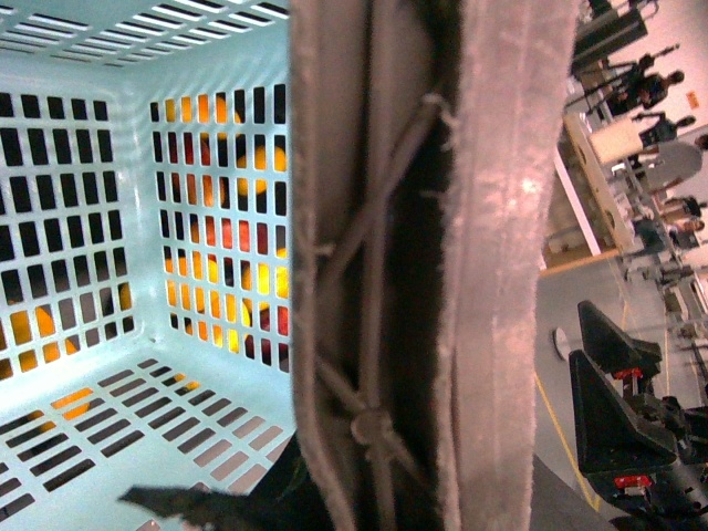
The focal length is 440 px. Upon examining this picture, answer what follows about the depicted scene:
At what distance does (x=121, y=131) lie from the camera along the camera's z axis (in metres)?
0.304

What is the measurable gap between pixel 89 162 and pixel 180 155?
6.5 cm

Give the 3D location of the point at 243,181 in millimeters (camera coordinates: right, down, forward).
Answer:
(-71, -58, 285)

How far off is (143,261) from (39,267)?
68 millimetres

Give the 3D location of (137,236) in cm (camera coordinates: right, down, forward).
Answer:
(-16.2, -2.7, 32.9)

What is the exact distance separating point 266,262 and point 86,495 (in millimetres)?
162

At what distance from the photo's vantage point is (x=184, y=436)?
0.893ft

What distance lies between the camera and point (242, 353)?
1.062 ft

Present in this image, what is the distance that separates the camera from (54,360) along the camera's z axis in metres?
0.300

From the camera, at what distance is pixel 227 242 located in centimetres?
30.2

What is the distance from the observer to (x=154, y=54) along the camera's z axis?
0.268 m

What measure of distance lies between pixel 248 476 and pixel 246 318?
0.105 m

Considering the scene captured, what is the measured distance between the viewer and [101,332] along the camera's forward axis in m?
0.325

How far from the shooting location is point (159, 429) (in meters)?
0.277

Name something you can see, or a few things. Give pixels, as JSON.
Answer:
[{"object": "handle", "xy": [498, 220]}]
